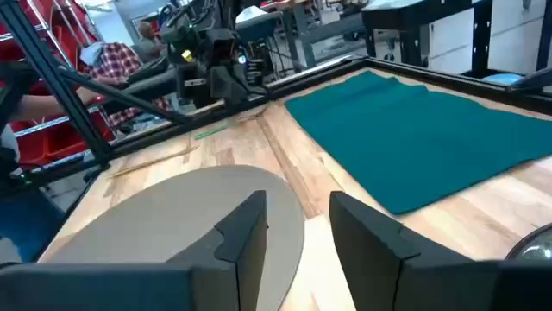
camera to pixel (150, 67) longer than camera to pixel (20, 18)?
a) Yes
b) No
a
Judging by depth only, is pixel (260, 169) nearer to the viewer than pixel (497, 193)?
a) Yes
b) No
b
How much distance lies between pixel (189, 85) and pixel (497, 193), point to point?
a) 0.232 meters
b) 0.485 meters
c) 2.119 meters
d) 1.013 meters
b
